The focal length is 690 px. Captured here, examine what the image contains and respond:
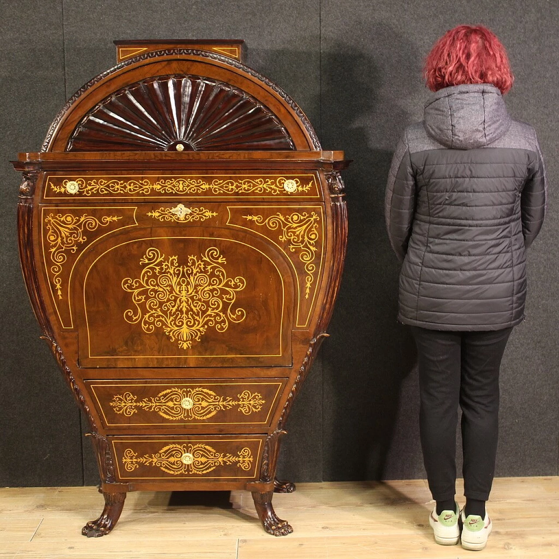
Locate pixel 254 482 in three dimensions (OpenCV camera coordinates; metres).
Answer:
(-0.09, 0.73, 2.49)

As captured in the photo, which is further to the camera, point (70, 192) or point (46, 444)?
point (46, 444)

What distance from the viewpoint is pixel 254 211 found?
2.26 metres

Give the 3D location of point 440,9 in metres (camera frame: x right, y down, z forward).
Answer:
(0.64, -1.07, 2.73)

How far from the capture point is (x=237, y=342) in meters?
2.35

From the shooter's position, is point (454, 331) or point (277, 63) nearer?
point (454, 331)

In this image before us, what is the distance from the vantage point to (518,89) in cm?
278

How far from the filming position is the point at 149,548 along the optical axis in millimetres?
2439

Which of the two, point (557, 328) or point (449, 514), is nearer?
point (449, 514)

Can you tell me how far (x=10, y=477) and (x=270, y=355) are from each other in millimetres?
1387

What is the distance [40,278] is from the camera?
229cm

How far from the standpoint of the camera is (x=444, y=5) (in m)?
2.73

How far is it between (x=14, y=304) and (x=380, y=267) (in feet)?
4.99

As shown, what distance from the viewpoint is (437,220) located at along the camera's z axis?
2236mm

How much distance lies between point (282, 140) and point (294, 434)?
4.32 ft

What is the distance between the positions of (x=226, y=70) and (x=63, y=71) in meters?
0.86

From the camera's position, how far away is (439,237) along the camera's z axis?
7.34 feet

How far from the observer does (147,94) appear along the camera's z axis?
7.40 feet

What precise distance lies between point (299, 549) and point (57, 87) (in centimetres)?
198

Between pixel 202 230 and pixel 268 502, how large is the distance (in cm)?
104

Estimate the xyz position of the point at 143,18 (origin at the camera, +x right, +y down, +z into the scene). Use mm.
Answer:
(-532, -1021, 2701)
